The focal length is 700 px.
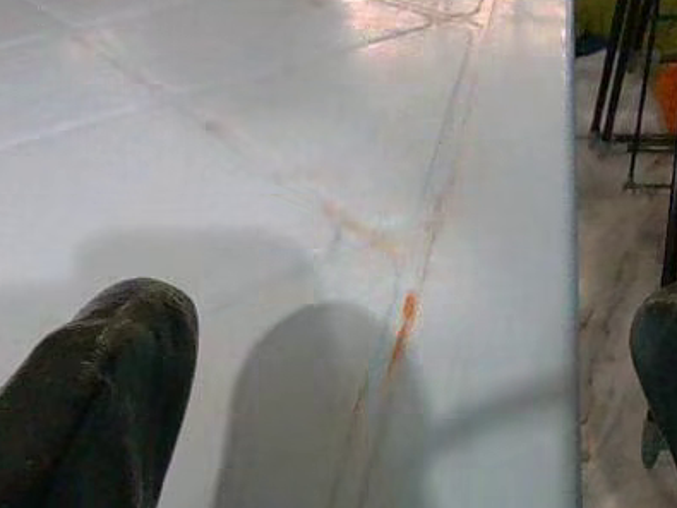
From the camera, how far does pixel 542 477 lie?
0.106 metres

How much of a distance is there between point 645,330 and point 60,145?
0.612 ft

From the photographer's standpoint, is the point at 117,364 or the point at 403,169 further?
the point at 403,169

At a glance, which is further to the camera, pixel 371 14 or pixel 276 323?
pixel 371 14

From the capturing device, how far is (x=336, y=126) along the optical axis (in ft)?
0.699

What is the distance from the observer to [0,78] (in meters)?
0.288

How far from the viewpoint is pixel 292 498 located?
10.7 centimetres

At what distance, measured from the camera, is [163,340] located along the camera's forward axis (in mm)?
91

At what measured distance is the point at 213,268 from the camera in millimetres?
161

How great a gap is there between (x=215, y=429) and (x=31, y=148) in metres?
0.143

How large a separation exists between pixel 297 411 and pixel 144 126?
13.8 cm

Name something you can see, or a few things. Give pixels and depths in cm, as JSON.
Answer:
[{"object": "white table", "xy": [249, 124], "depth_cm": 22.1}]

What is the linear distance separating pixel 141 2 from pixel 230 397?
0.287m

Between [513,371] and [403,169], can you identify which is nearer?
[513,371]

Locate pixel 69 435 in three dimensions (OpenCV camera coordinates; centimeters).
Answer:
(-2.4, 1.6, 6.4)

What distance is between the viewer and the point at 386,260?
15.6cm

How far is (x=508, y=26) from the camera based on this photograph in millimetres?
269

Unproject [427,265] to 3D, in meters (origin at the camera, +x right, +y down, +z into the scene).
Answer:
(0.020, 0.002, 0.152)
